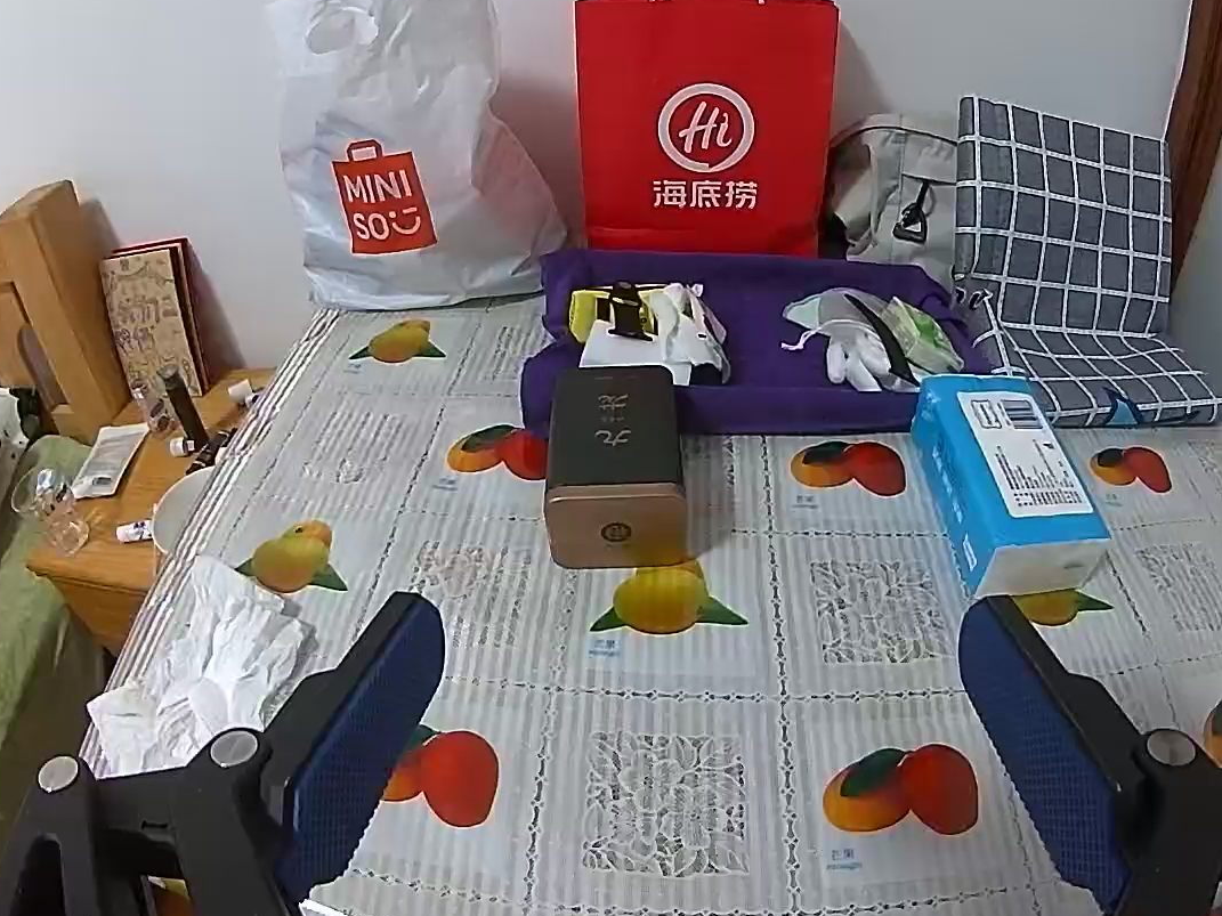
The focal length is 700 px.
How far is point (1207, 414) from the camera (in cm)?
53.7
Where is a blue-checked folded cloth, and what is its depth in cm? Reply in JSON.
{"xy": [1068, 256], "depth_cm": 60.4}
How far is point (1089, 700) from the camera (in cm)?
7.8
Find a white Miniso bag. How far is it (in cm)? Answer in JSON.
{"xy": [395, 153], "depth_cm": 49.6}
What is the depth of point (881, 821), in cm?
29.8
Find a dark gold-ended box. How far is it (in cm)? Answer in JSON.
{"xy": [617, 469], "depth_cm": 39.7}
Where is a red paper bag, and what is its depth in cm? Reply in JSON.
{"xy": [706, 120], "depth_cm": 58.5}
